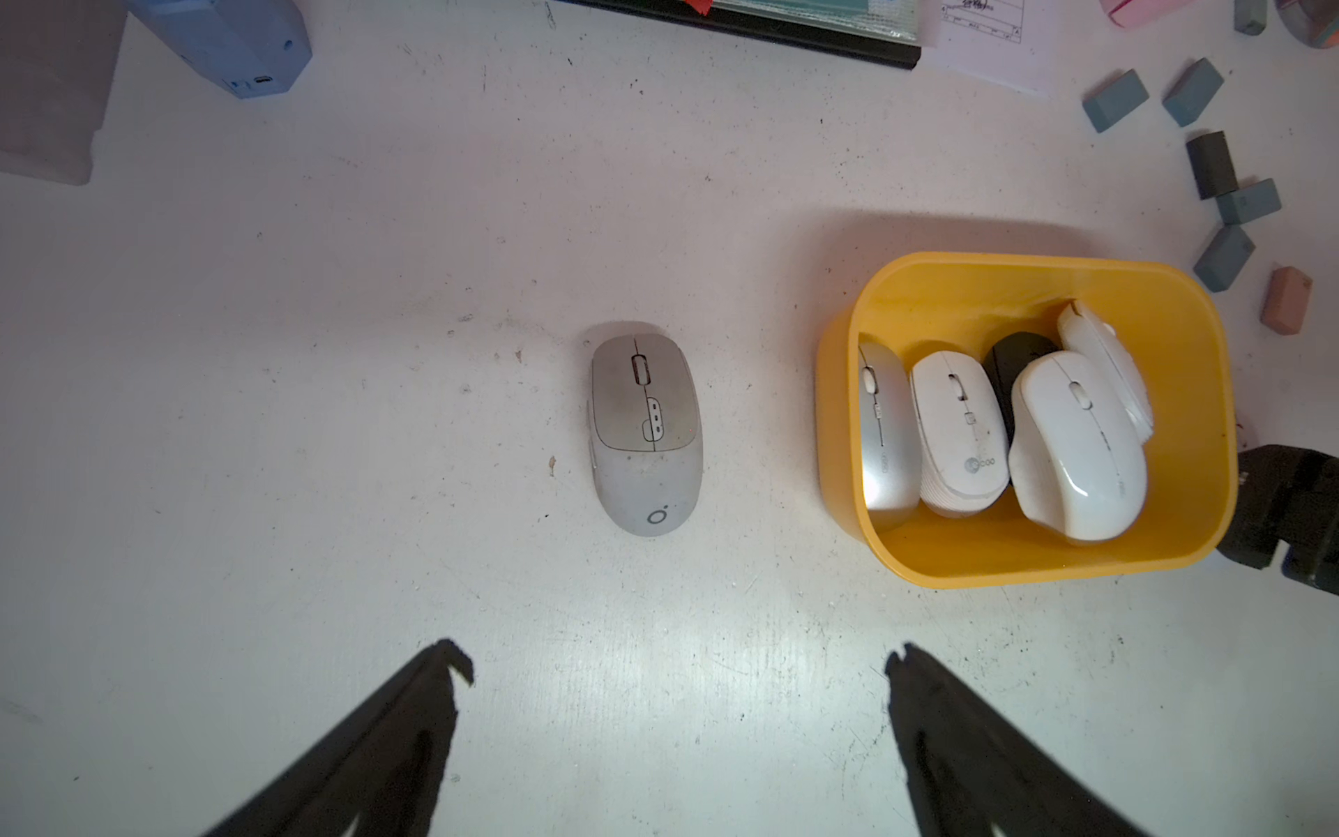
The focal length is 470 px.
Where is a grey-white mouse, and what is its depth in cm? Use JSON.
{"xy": [644, 396], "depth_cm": 25.3}
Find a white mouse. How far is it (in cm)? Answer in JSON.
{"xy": [1076, 455], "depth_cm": 25.8}
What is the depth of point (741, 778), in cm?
28.1
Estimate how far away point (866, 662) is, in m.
0.299
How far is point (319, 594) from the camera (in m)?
0.250
